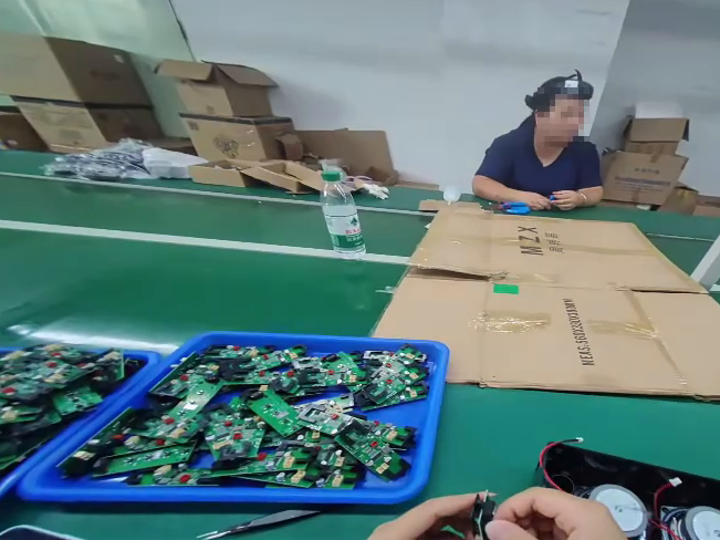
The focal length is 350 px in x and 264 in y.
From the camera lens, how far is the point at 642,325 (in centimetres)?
47.6

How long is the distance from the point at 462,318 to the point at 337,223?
38.7 centimetres

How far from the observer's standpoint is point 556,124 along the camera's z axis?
121.6cm

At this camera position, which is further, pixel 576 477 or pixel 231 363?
pixel 231 363

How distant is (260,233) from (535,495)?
1.758 m

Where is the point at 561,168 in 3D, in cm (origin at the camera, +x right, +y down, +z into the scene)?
(80.6, -57.6, 135.4)

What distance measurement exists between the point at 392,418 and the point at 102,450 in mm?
270

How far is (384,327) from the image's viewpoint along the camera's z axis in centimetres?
57.4

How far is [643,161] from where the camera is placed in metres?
2.183

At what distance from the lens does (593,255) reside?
0.752 meters

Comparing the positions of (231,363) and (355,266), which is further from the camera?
(355,266)

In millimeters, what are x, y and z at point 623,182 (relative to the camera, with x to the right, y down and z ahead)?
(1999, -976, 2382)

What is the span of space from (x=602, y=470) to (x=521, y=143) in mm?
1457

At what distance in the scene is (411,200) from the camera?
1328mm

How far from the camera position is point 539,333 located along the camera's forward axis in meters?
0.494

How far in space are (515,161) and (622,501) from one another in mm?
1447

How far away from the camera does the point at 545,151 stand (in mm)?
1294

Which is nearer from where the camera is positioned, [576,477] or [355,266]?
[576,477]

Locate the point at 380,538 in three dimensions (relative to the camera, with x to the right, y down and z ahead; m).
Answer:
(0.007, 0.211, 0.196)

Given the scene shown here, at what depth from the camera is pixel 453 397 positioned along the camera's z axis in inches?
16.30

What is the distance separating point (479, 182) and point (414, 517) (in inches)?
53.33

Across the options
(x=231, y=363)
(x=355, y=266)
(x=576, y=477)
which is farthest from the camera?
(x=355, y=266)

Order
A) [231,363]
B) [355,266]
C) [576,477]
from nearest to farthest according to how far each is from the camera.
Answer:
1. [576,477]
2. [231,363]
3. [355,266]
